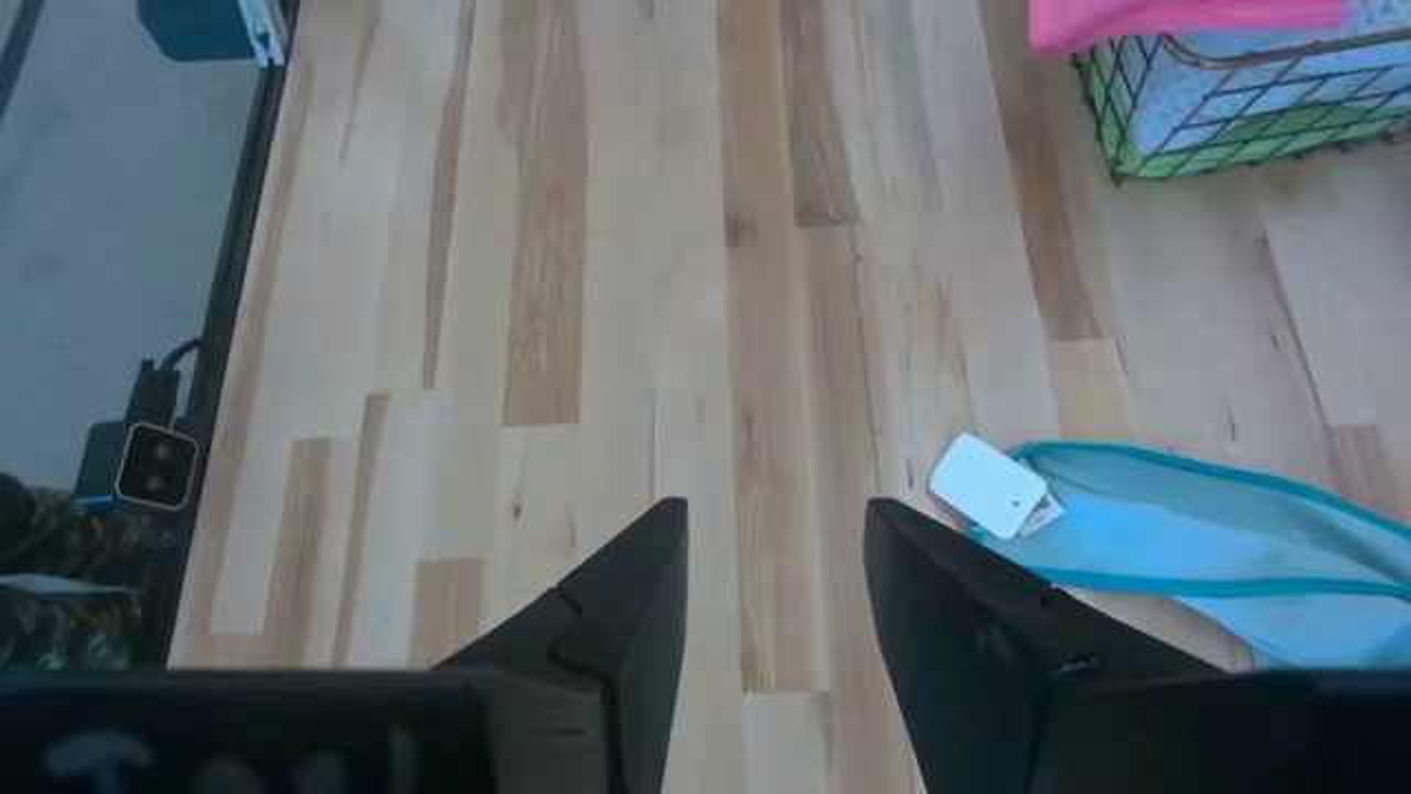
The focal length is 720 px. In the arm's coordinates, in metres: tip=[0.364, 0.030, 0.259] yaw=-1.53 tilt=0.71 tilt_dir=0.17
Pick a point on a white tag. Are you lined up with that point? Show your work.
White tag: at (986, 486)
Going straight down, the gripper lands at: (787, 620)
Error right in the picture ≈ 0.102 m
Error up in the picture ≈ 0.062 m
Picture right, in the arm's axes = (cos(yaw), sin(yaw)) = (cos(-1.53), sin(-1.53)) = (0.041, -0.999)
Picture up, in the arm's axes = (-sin(yaw), cos(yaw)) = (0.999, 0.041)
Move = error right × picture right + error up × picture up = 0.102 × (0.041, -0.999) + 0.062 × (0.999, 0.041) = (0.066, -0.099) m
Target = tip + move = (0.364, 0.030) + (0.066, -0.099) = (0.430, -0.069) m
Length of the move = √(0.066² + (-0.099)²) = 0.119 m
Lined up (within 0.02 m)? 0.119 ≥ 0.02, so no
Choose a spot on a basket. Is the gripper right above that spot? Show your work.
Basket: at (1198, 111)
Going straight down, the gripper lands at: (787, 620)
Error right in the picture ≈ 0.206 m
Error up in the picture ≈ 0.229 m
Picture right, in the arm's axes = (cos(yaw), sin(yaw)) = (cos(-1.53), sin(-1.53)) = (0.041, -0.999)
Picture up, in the arm's axes = (-sin(yaw), cos(yaw)) = (0.999, 0.041)
Move = error right × picture right + error up × picture up = 0.206 × (0.041, -0.999) + 0.229 × (0.999, 0.041) = (0.237, -0.196) m
Target = tip + move = (0.364, 0.030) + (0.237, -0.196) = (0.601, -0.166) m
Length of the move = √(0.237² + (-0.196)²) = 0.308 m
Lined up (within 0.02 m)? 0.308 ≥ 0.02, so no
